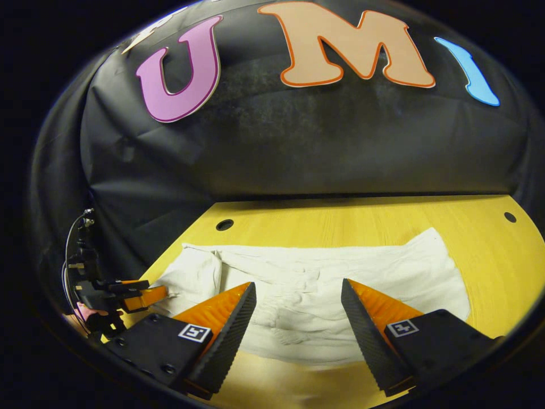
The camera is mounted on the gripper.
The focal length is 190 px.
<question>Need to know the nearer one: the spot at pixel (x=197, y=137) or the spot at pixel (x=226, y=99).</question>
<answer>The spot at pixel (x=226, y=99).</answer>
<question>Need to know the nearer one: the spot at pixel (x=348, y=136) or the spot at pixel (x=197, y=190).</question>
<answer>The spot at pixel (x=348, y=136).</answer>
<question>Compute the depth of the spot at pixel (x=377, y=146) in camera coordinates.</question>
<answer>36.2 centimetres.</answer>
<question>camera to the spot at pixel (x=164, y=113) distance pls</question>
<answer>39.8 centimetres.</answer>
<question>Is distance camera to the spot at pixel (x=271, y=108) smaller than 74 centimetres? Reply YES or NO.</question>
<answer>YES.</answer>
